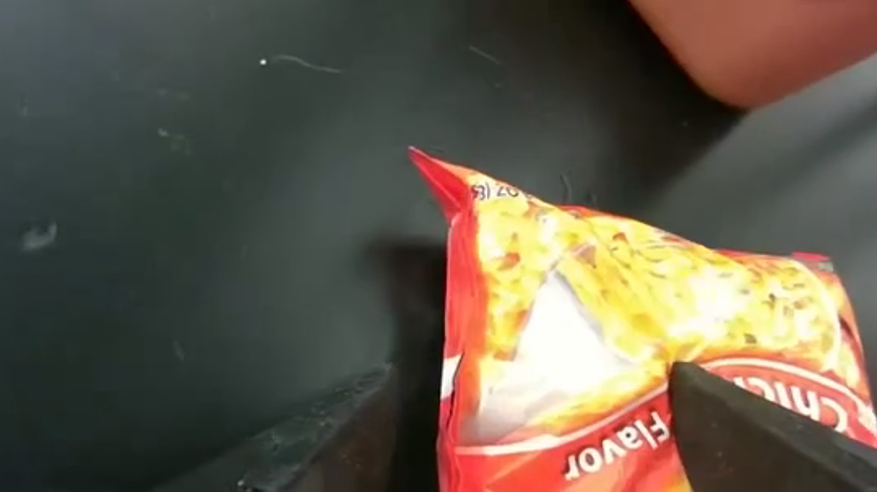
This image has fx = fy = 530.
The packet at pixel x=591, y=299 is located 0.9 inches from the end effector's fingertips.
